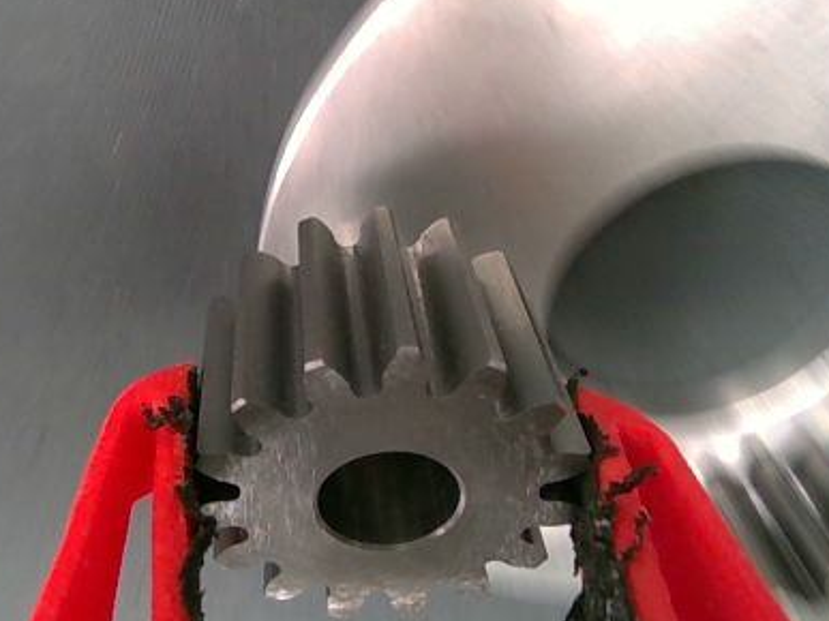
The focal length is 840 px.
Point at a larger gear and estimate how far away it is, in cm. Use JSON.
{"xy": [388, 418], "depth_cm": 7.8}
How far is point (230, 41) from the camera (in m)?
0.117
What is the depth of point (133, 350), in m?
0.144
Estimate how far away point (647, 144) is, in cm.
11.7
